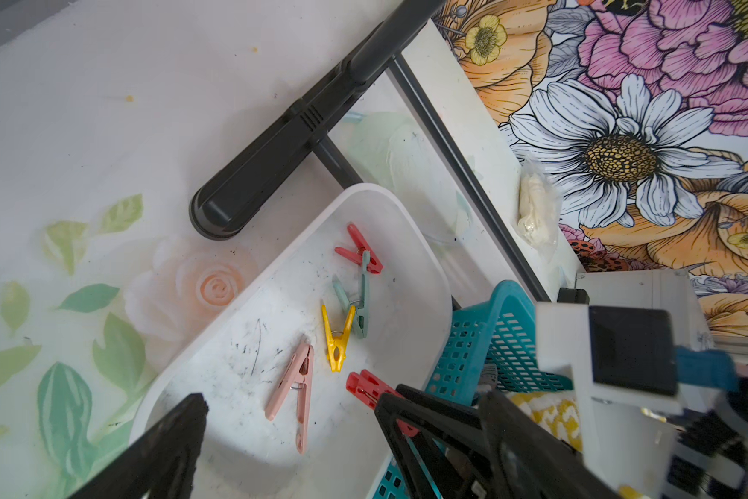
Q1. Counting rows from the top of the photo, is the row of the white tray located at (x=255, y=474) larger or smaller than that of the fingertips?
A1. Larger

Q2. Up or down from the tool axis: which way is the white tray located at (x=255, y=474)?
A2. Down

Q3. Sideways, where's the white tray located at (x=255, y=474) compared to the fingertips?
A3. Left 7.0 cm

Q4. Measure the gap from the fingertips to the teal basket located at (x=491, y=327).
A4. Roughly 18.6 cm

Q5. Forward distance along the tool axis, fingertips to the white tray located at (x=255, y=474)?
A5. Roughly 6.0 cm

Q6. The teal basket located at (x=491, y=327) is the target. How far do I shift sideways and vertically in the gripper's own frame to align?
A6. Right 11.9 cm / down 7.5 cm

